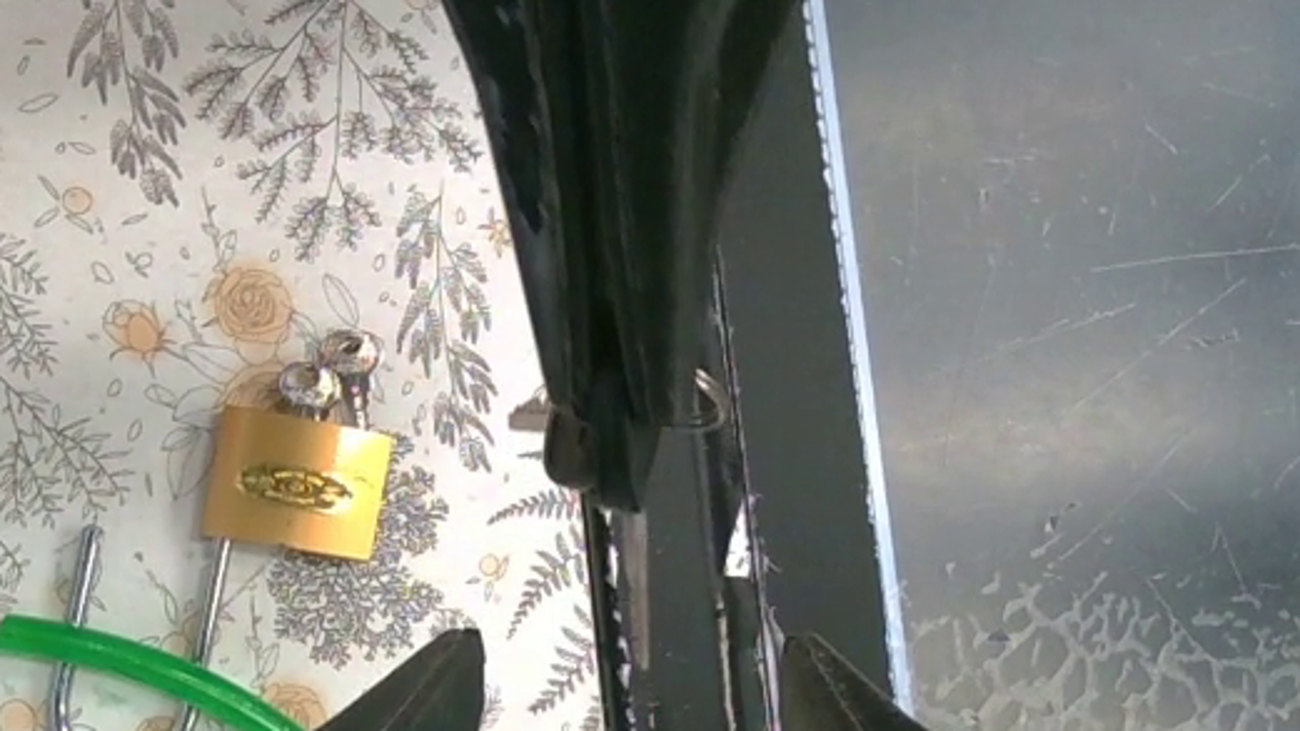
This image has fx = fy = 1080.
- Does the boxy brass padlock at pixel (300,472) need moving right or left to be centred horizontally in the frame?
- right
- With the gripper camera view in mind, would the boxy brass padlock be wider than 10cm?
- nope
